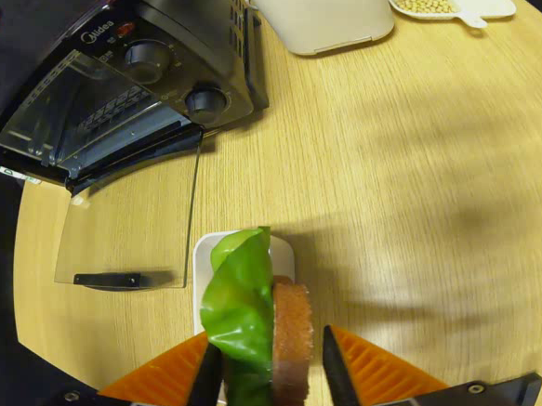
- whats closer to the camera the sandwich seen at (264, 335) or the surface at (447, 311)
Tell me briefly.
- The sandwich seen at (264, 335).
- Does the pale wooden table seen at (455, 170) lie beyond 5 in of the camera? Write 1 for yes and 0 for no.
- 1
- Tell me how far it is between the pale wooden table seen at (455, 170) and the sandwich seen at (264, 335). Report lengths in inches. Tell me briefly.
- My estimate is 8 in.
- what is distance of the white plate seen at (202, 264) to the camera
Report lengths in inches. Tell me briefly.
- Around 9 in.
